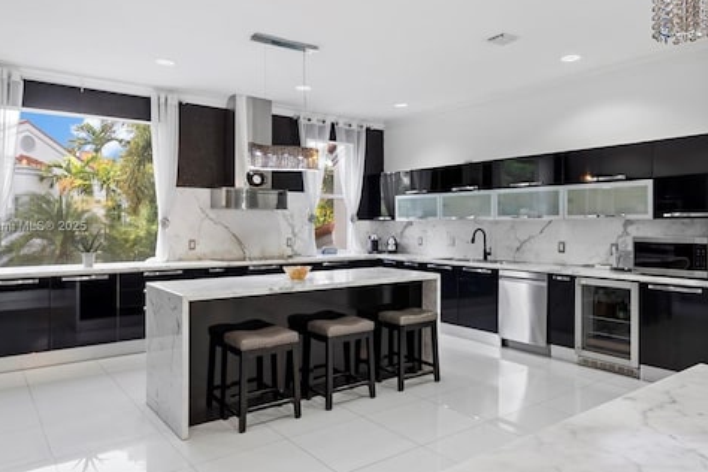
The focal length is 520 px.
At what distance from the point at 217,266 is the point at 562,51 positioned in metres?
4.07

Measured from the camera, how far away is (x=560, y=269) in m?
5.13

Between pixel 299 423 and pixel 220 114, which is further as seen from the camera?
pixel 220 114

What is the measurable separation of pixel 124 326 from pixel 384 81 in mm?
3683

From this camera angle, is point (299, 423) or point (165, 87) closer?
point (299, 423)

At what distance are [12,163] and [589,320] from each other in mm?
5728

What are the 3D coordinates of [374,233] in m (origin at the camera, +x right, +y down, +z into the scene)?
(0.31, -0.04, 7.91)

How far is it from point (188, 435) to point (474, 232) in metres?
4.32

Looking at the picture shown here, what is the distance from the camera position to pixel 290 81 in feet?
18.5

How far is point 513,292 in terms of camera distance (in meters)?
5.43

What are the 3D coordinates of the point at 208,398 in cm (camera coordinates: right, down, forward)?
(-100, 111, 367)

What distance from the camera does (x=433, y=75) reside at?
17.6 feet

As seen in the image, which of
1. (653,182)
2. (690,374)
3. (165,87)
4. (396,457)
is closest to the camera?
(690,374)

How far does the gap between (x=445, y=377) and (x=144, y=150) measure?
432cm

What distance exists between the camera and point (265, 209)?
6.31 meters

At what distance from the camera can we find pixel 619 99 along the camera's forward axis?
5.07m

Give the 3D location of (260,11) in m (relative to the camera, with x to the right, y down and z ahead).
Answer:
(-0.67, -1.62, 3.77)

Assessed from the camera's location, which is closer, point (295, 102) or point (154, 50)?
point (154, 50)

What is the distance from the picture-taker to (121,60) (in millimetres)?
4935

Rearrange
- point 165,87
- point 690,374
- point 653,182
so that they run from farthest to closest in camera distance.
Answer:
point 165,87
point 653,182
point 690,374

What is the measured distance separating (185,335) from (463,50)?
3263mm

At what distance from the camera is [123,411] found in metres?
3.85

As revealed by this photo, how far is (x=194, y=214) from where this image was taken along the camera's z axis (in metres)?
6.27
